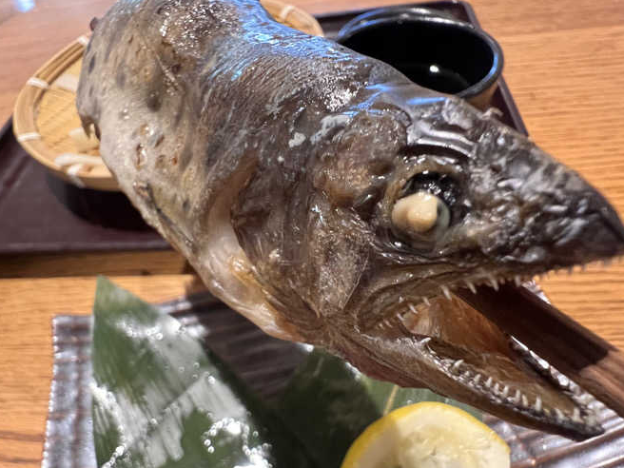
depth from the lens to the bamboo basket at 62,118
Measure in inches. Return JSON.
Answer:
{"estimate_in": 14.3}
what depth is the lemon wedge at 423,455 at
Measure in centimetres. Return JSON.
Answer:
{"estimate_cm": 23.8}
